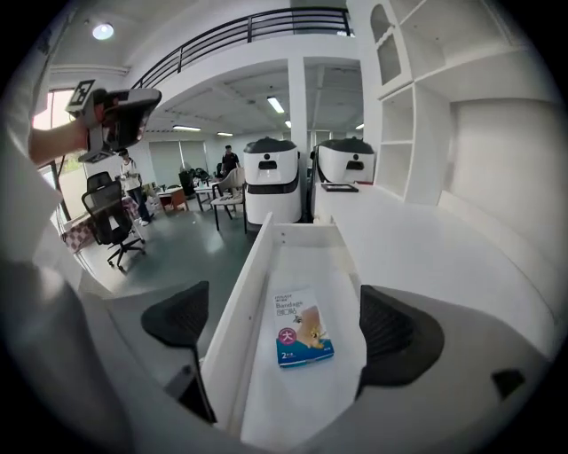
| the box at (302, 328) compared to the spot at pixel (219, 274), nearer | the box at (302, 328) |
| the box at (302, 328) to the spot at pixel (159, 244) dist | 227 cm |
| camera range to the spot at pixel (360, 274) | 18 cm |
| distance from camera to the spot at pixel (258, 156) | 112 cm |
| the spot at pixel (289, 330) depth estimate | 19 cm |
